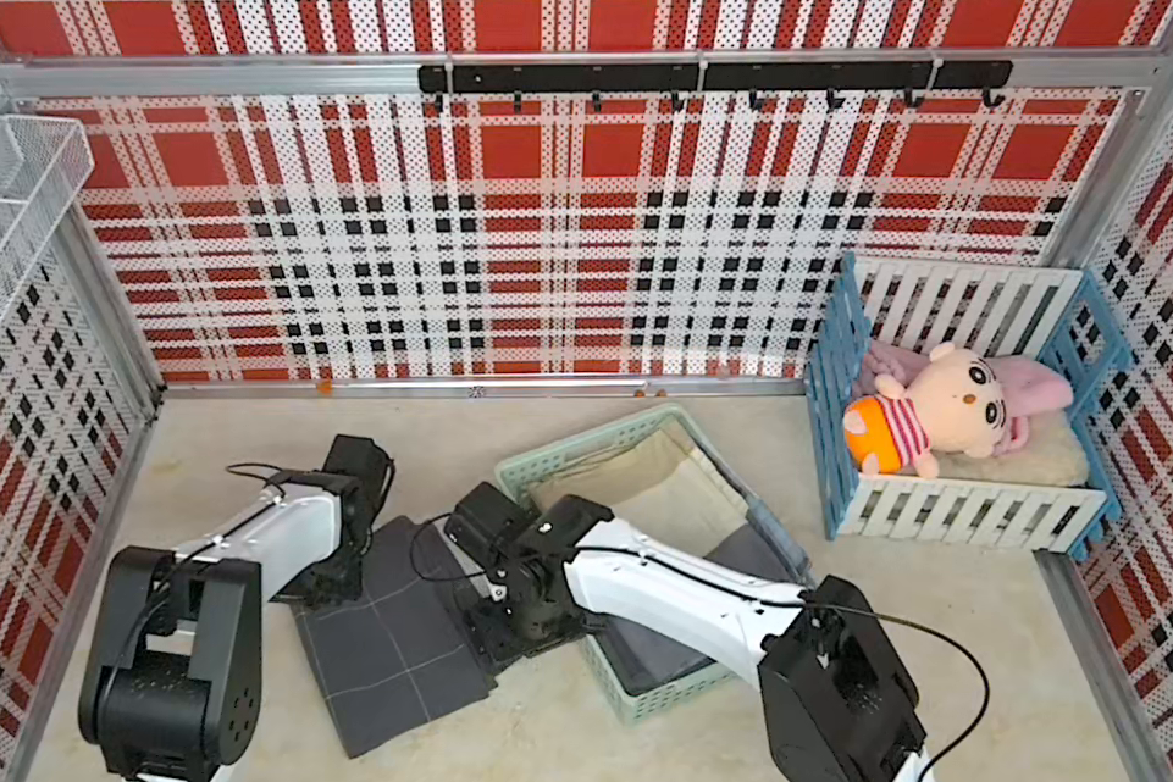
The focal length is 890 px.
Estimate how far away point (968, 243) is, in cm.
111.1
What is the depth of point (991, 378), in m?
0.988
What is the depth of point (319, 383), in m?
1.277
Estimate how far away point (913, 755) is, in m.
0.602
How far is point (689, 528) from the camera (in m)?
1.013
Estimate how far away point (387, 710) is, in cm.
92.0
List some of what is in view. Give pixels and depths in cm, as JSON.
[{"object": "cream fluffy crib mattress", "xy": [1051, 450], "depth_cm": 104.9}, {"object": "pink plush doll", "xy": [923, 405], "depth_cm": 98.7}, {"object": "blue white toy crib", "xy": [1063, 312], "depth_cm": 111.3}]
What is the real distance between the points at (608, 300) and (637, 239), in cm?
10.4
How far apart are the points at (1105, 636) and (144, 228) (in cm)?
124.4
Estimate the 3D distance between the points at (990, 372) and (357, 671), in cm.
76.4
